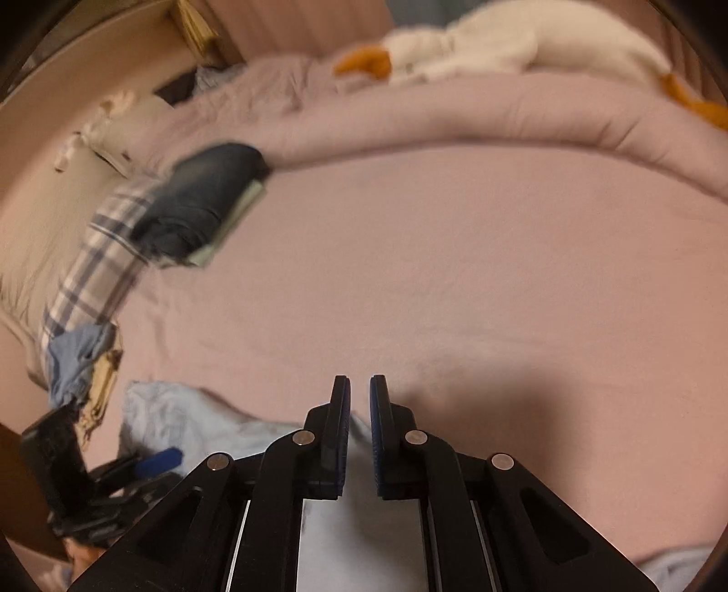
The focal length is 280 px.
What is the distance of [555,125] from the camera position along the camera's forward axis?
0.196 metres

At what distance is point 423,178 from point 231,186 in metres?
0.253

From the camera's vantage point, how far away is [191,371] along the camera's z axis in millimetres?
228

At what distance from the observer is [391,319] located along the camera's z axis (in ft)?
0.592

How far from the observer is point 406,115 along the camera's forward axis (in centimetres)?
27.3

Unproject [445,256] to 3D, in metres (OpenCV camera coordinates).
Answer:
(0.059, -0.040, 0.192)

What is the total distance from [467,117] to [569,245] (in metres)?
0.194

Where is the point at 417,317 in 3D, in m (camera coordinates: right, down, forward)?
(0.034, 0.003, 0.174)

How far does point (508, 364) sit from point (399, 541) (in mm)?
109

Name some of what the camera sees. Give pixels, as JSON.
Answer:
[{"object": "plaid pillow", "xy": [91, 273]}]

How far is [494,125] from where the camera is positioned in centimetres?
23.4

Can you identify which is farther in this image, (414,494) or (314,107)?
(314,107)

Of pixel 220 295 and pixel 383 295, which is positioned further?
pixel 220 295

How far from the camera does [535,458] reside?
104 millimetres

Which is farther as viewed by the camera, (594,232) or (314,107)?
(314,107)

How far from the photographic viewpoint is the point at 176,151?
19.14 inches

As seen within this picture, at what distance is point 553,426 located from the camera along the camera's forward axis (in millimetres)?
108

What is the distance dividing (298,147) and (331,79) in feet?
1.370
